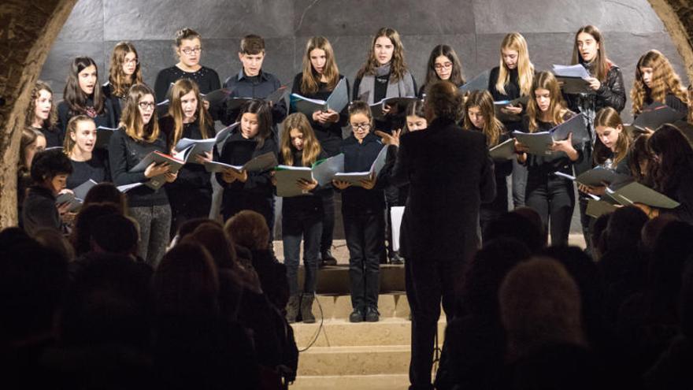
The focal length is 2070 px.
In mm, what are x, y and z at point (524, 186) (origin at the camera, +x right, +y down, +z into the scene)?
(1329, -65, 15503)

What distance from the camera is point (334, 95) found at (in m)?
14.7

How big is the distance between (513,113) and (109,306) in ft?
31.2

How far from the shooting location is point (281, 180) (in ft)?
45.2

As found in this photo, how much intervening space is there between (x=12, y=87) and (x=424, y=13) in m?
10.2

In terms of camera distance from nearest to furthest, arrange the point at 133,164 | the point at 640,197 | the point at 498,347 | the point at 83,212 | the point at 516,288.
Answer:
the point at 516,288
the point at 498,347
the point at 83,212
the point at 640,197
the point at 133,164

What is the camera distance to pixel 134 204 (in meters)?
14.0

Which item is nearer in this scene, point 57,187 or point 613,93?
point 57,187

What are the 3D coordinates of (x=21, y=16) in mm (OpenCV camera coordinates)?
(-1545, -850, 9851)

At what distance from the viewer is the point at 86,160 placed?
1453 centimetres

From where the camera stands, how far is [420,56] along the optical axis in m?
19.8

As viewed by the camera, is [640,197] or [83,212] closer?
[83,212]

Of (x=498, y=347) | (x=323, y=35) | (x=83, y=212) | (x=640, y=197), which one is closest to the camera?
(x=498, y=347)

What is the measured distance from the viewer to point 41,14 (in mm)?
9895

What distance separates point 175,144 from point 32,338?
8760 millimetres

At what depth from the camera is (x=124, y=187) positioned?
13506mm

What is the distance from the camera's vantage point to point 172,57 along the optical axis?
64.4ft

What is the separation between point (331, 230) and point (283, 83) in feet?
14.7

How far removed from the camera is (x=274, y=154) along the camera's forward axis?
47.5 ft

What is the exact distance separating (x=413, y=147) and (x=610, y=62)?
559 centimetres

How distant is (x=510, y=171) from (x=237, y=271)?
20.8 feet

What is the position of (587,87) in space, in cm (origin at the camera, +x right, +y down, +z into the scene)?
(176, -78, 1511)

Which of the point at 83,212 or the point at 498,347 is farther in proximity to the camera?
the point at 83,212
